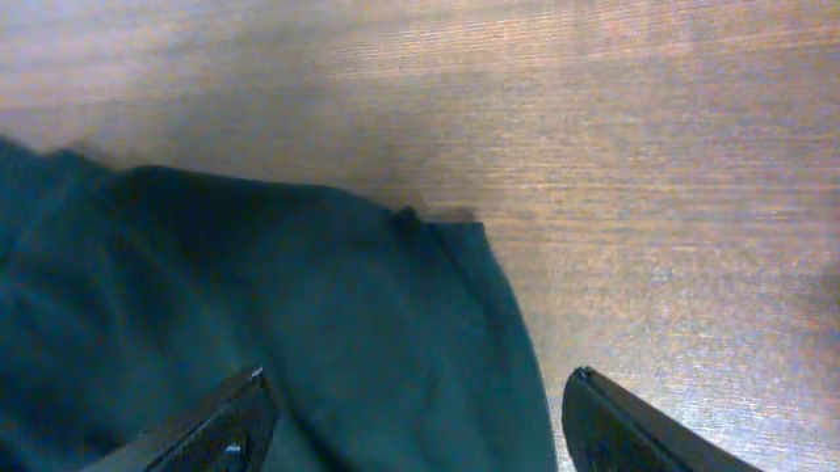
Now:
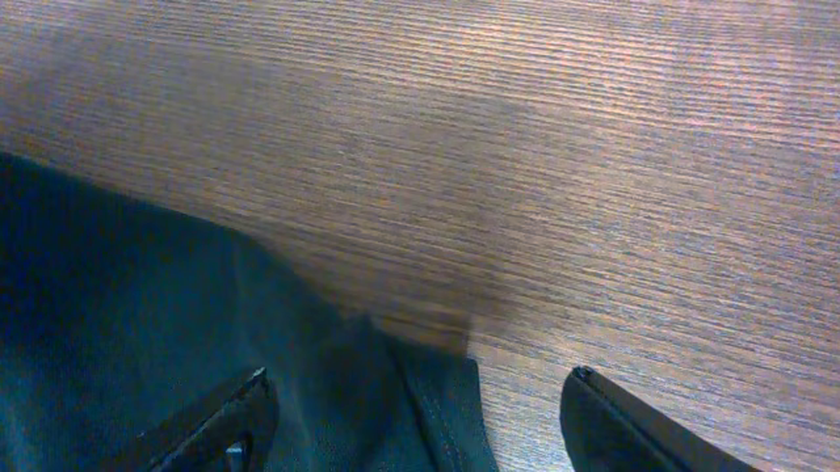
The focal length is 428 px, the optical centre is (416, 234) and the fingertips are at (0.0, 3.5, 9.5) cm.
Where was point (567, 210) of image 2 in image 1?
[523, 127]
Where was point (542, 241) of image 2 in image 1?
[511, 149]
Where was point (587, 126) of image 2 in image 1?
[526, 74]
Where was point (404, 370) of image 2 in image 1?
[440, 240]
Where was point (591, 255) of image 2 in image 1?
[543, 150]
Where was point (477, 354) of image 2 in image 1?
[482, 222]
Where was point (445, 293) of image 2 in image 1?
[457, 193]
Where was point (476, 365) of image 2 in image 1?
[483, 225]
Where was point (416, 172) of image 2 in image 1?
[426, 126]
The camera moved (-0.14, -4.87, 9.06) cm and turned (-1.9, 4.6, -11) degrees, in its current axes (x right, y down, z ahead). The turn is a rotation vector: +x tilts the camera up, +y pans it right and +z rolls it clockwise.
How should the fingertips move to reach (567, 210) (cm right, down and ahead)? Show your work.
Match in image 1: (523, 127)
Lens distortion: small
Without the rotation = (523, 127) rotated by (1.9, -4.6, 11) degrees = (507, 133)
Disparity in y = 133 - 210 = -77 px
Pixels from centre = 133 - 234 = -101 px
Depth = (focal length * move down - pixels from centre * move ahead) / disparity = (428 * (-4.87) - (-101) * 9.06) / (-77) = (-2084.36 - (-915.06)) / (-77) = -1169.3 / (-77) = 15.2 cm
Right of the camera = (x - centre x) * depth / focal length = (567 - 416) * 15.2 / 428 = 5.4 cm
Down from the camera = (y - centre y) * depth / focal length = (210 - 234) * 15.2 / 428 = -0.9 cm
Offset = (right, down, depth) - fingertips = (5.4, -0.9, 15.2) - (0.0, 3.5, 9.5) = (5.4, -4.4, 5.7) cm
Between the fingers? no
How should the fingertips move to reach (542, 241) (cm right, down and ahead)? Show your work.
Match in image 1: (511, 149)
Lens distortion: small
Without the rotation = (511, 149) rotated by (1.9, -4.6, 11) degrees = (492, 152)
Disparity in y = 152 - 241 = -89 px
Pixels from centre = 152 - 234 = -82 px
Depth = (focal length * move down - pixels from centre * move ahead) / disparity = (428 * (-4.87) - (-82) * 9.06) / (-89) = (-2084.36 - (-742.92)) / (-89) = -1341.44 / (-89) = 15.1 cm
Right of the camera = (x - centre x) * depth / focal length = (542 - 416) * 15.1 / 428 = 4.4 cm
Down from the camera = (y - centre y) * depth / focal length = (241 - 234) * 15.1 / 428 = 0.2 cm
Offset = (right, down, depth) - fingertips = (4.4, 0.2, 15.1) - (0.0, 3.5, 9.5) = (4.4, -3.3, 5.6) cm
Between the fingers? no
